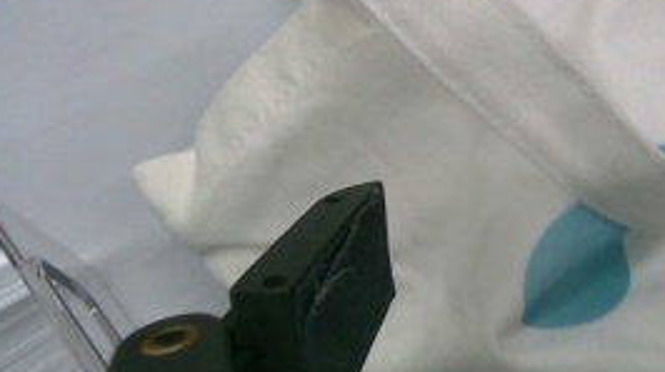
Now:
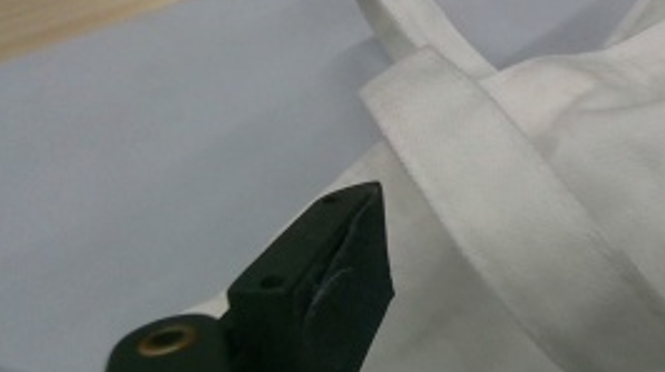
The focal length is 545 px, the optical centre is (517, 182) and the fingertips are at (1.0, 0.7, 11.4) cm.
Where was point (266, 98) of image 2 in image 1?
[215, 18]
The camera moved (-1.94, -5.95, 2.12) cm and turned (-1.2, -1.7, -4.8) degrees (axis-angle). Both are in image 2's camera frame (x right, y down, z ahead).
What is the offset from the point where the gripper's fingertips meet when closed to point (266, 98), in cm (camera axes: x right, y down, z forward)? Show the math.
In image 1: (215, 18)
Lens distortion: small
With the camera's turn undone = (215, 18) rotated by (1.2, 1.7, 4.8) degrees = (249, -16)
Disparity in y = -16 - 98 = -114 px
Pixels from centre = -16 - 182 = -198 px
Depth = (focal length · move down - pixels from centre · move ahead) / disparity = (545 · (-5.95) - (-198) · 2.12) / (-114) = (-3242.75 - (-419.76)) / (-114) = -2822.99 / (-114) = 24.8 cm
Right of the camera = (x - centre x) · depth / focal length = (266 - 517) · 24.8 / 545 = -11.4 cm
Down from the camera = (y - centre y) · depth / focal length = (98 - 182) · 24.8 / 545 = -3.8 cm
From the fingertips = (right, down, depth) - fingertips = (-11.4, -3.8, 24.8) - (1.0, 0.7, 11.4) = (-12.4, -4.5, 13.4) cm
If I closed now, would that point be between the fingertips? no
